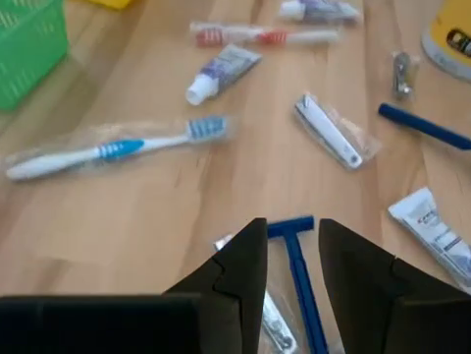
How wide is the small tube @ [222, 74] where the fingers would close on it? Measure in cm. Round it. Roughly 3 cm.
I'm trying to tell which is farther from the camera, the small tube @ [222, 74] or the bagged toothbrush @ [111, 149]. The small tube is farther.
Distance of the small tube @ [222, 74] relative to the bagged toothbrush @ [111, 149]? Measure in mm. Around 117 mm, point to point.
